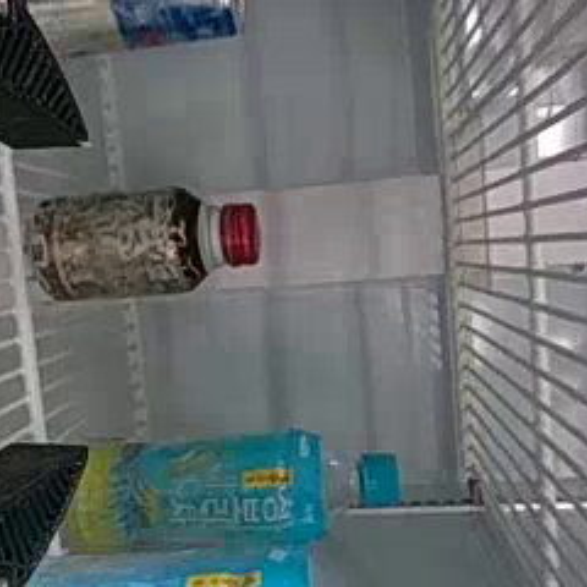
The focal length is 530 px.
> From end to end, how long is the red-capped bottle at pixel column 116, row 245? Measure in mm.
About 132 millimetres
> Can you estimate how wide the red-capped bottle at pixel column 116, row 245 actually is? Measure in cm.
About 5.8 centimetres
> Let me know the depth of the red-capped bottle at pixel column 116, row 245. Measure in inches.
About 11.7 inches
